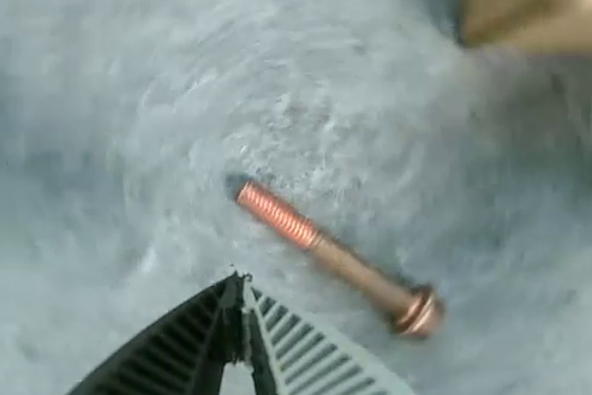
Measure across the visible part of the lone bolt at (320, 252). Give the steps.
Physical size ≈ 7.8 cm
Edges: (235, 201), (437, 323)
Apparent size = √((437 − 235)² + (323 − 201)²) = 236 px
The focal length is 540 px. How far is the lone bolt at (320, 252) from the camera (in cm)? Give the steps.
Distance = focal length × physical size ÷ apparent size = 540 × 7.8 ÷ 236 = 17.8 cm
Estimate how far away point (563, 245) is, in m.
0.19
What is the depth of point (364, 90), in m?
0.18
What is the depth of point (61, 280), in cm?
17.6
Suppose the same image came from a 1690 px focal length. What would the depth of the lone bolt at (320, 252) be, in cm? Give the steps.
Distance = focal length × physical size ÷ apparent size = 1690 × 7.8 ÷ 236 = 55.9 cm
